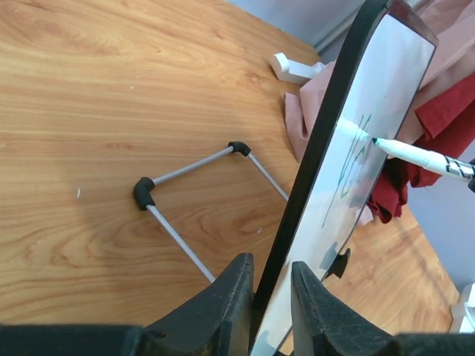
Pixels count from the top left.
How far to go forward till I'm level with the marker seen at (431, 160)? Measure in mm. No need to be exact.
70 mm
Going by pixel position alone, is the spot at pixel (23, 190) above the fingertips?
yes
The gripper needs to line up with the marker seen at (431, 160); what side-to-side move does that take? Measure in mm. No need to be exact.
82 mm to the right
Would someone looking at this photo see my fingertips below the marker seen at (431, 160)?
yes
